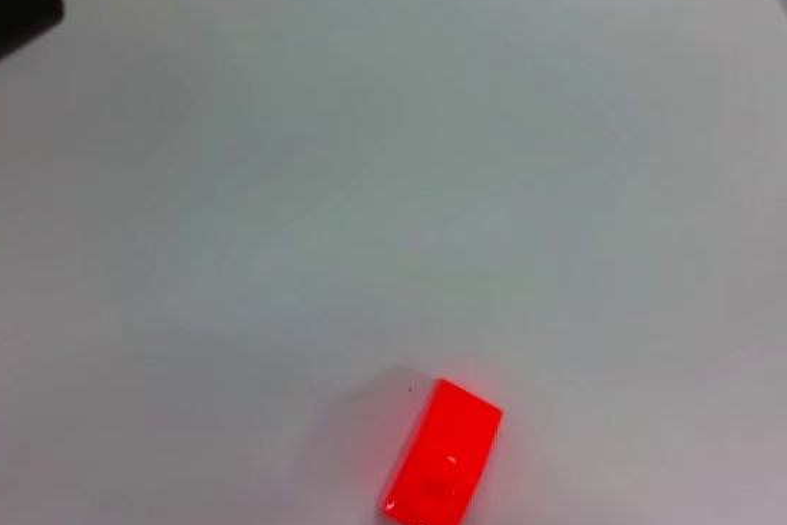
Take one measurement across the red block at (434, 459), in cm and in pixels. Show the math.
Real size ≈ 1.6 cm
Endpoints: (406, 446), (479, 480)
Size in the image = sqrt((479 - 406)^2 + (480 - 446)^2) = 81 px
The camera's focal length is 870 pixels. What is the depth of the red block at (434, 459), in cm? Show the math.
Distance from the camera = focal length * real size / size in the image = 870 * 1.6 / 81 = 17.2 cm
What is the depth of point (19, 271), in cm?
20.7
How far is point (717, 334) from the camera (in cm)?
20.2
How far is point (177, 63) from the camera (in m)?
0.22
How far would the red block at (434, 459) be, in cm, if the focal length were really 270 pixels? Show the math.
Distance from the camera = focal length * real size / size in the image = 270 * 1.6 / 81 = 5.3 cm
